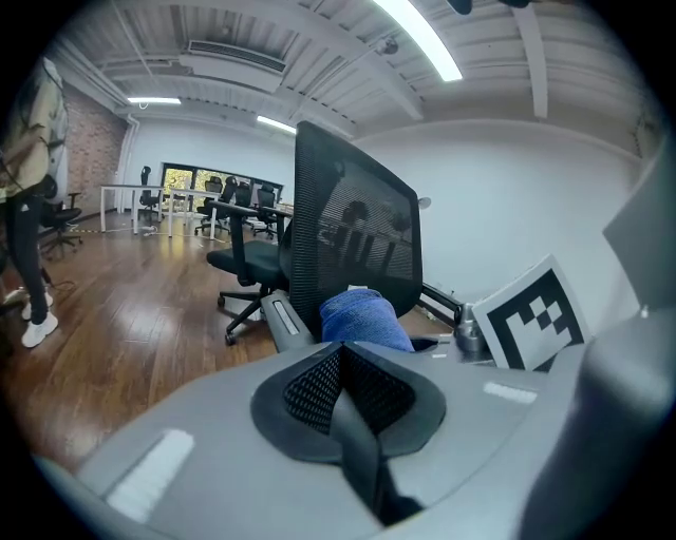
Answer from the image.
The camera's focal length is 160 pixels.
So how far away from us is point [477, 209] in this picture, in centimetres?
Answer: 144.2
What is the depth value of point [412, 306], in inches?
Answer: 20.8
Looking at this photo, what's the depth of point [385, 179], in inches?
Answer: 16.5
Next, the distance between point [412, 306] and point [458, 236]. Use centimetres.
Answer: 168.2
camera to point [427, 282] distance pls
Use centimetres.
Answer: 193.7
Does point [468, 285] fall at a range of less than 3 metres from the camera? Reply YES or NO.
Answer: YES.
